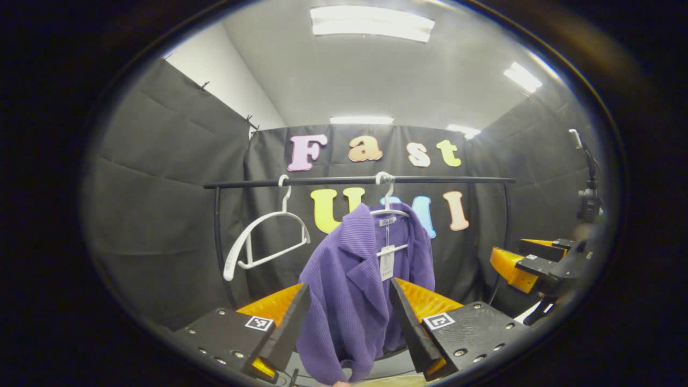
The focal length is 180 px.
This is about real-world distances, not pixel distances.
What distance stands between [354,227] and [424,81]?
2.390 metres

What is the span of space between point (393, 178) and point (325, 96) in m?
2.261

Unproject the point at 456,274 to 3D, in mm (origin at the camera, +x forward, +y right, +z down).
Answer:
(903, 788, 630)

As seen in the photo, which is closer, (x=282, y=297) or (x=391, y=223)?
(x=282, y=297)

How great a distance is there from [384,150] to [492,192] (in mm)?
873

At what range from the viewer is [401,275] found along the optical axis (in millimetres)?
393

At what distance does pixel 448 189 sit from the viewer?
105.6 centimetres

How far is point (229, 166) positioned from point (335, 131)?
2.653 ft

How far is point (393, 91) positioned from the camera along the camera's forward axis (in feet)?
6.158

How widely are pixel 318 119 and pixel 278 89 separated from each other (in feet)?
3.228

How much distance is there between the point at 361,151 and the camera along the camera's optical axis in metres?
1.164

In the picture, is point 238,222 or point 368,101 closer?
point 238,222

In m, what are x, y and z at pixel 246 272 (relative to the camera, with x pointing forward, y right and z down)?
(0.836, -0.606, 0.535)

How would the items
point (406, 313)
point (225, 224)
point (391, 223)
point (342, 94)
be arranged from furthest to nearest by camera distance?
point (342, 94) > point (225, 224) > point (391, 223) > point (406, 313)

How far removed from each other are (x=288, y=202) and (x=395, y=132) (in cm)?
97.9

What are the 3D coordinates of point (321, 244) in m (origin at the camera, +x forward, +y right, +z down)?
(0.246, -0.035, 0.083)

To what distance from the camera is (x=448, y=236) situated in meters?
0.955

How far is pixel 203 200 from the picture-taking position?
0.697 m

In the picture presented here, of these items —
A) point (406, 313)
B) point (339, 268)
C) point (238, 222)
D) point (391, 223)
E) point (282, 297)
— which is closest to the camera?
point (406, 313)

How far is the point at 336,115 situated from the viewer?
250.0 cm

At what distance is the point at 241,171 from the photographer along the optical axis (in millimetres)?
1015

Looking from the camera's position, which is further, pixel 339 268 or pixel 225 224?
pixel 225 224

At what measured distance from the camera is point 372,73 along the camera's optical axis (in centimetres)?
155.2
